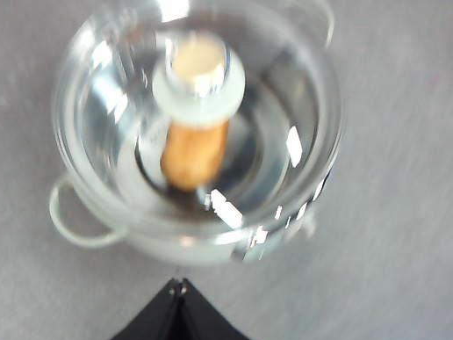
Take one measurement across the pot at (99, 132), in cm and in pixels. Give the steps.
True span: about 23.3 cm
Edges: (54, 132), (339, 132)
Span in pixels = 339 - 54 = 285 px
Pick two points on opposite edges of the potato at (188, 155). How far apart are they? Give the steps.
True span: about 5.4 cm
Edges: (161, 155), (223, 155)
Span in pixels = 223 - 161 = 62 px
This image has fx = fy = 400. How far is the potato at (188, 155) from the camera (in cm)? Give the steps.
Depth = focal length * true span / span in pixels = 400 * 5.4 / 62 = 34.8 cm
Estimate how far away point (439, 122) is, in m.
0.46
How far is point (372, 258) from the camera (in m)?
0.43
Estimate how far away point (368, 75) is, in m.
0.48
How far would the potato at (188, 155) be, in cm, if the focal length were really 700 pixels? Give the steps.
Depth = focal length * true span / span in pixels = 700 * 5.4 / 62 = 61.0 cm
